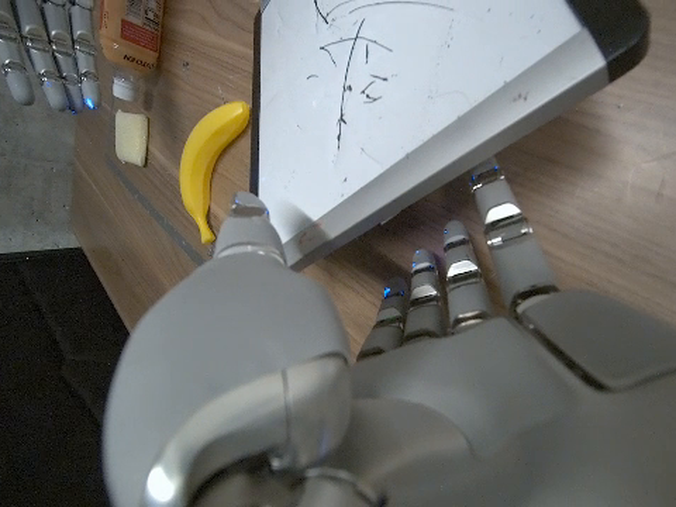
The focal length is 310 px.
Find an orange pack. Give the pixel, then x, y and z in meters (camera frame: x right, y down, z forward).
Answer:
[134, 26], at (-0.275, -0.286, 0.466)

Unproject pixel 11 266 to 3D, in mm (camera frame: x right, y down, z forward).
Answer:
(-712, 29, 763)

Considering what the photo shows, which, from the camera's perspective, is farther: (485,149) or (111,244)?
(111,244)

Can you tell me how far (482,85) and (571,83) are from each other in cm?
3.0

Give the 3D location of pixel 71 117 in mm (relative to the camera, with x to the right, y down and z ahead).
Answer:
(-619, -292, 807)

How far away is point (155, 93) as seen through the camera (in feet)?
1.718

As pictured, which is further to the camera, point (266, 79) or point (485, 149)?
point (266, 79)

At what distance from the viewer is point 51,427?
1.607ft

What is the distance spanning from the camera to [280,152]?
8.64 inches

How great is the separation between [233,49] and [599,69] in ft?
1.276

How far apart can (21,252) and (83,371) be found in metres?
0.427

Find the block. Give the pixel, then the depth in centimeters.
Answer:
(131, 137), 55.0 centimeters

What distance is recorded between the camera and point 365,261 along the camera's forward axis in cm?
26.5

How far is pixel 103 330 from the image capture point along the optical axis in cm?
66.6

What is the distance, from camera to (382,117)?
0.492 ft

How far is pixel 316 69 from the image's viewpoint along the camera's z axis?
0.659 ft

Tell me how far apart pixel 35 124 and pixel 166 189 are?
519mm

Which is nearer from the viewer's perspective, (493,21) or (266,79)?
(493,21)

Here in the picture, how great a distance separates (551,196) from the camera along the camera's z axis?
17.5 cm
